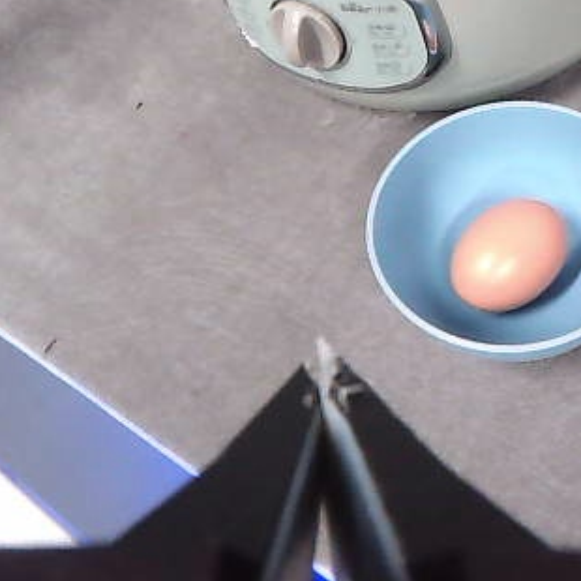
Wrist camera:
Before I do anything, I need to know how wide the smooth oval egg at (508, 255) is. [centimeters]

5.5 cm

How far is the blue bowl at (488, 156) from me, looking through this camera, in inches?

15.6 in

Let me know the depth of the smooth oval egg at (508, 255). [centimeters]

36.3 cm

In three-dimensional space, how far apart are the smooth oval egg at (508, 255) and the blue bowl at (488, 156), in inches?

2.2 in

